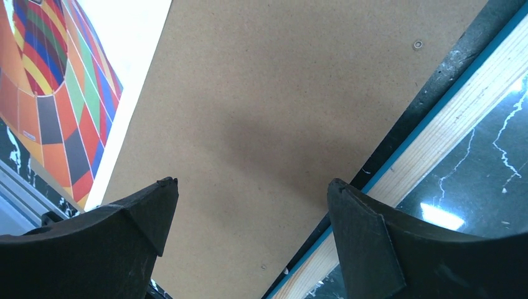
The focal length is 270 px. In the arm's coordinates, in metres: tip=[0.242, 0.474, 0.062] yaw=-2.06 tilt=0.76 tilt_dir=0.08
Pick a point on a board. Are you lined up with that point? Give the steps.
Board: pixel (280, 93)
Going straight down, the gripper lands at: (276, 166)
Offset right in the picture ≈ 0.003 m
Offset up in the picture ≈ 0.048 m
Picture right, in the arm's axes = (cos(yaw), sin(yaw)) = (cos(-2.06), sin(-2.06)) = (-0.470, -0.883)
Picture up, in the arm's axes = (-sin(yaw), cos(yaw)) = (0.883, -0.470)
Move = offset right * picture right + offset up * picture up = 0.003 * (-0.470, -0.883) + 0.048 * (0.883, -0.470) = (0.041, -0.025) m
Target = tip + move = (0.242, 0.474) + (0.041, -0.025) = (0.283, 0.449) m
Length of the move = sqrt(0.041^2 + (-0.025)^2) = 0.048 m
Lined up (within 0.02 m)? 0.048 >= 0.02, so no
